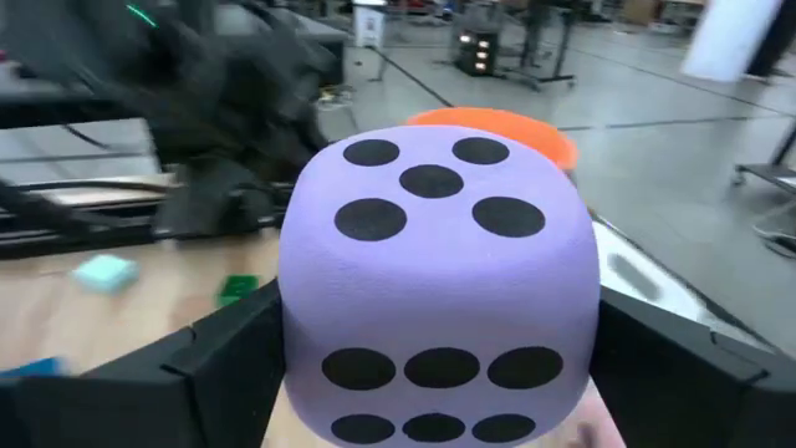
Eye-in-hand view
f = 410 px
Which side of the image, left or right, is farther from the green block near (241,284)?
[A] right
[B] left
A
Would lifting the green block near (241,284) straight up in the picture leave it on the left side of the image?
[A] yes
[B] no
A
